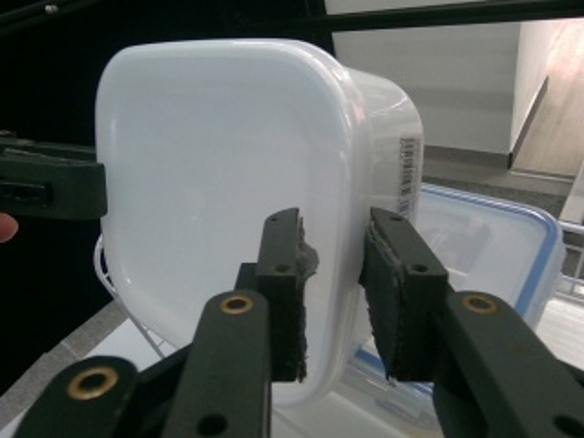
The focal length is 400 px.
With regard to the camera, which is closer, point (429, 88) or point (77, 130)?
point (77, 130)

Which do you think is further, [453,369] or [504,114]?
[504,114]

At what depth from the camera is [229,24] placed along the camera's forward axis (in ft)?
4.269

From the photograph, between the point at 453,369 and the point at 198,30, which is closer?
the point at 453,369

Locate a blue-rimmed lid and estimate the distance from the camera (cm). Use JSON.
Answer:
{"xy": [497, 247], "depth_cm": 19.4}

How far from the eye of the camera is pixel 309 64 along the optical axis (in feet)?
0.320

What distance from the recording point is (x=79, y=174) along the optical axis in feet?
0.525

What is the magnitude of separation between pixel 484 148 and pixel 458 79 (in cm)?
32.3

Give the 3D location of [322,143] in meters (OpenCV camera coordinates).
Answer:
(0.008, -0.019, 0.099)

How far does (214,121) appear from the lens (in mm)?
130

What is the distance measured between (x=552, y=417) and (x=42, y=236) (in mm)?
1179

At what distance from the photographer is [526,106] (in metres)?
1.690

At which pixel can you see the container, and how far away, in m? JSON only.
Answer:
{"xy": [214, 183], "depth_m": 0.139}

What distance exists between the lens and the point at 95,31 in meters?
1.051

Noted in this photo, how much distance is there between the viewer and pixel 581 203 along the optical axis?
1.346 metres

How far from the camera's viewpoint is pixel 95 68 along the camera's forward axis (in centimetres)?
107.4

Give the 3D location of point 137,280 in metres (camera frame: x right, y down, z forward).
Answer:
(-0.071, 0.028, 0.183)

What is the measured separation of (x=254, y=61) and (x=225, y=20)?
135.0 cm

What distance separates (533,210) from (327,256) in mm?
157
